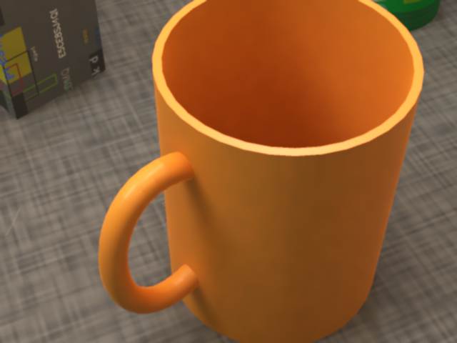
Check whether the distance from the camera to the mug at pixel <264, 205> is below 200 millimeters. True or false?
false
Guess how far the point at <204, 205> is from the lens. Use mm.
about 260 millimeters
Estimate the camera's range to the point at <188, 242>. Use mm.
about 287 millimeters
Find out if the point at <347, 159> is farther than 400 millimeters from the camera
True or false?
false
